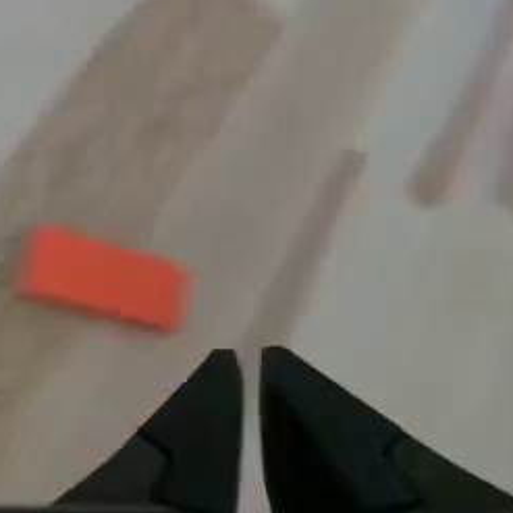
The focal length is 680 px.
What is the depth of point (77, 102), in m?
0.214
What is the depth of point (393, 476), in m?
0.064
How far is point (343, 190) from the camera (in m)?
0.246
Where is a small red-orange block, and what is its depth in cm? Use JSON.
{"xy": [88, 275], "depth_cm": 19.7}
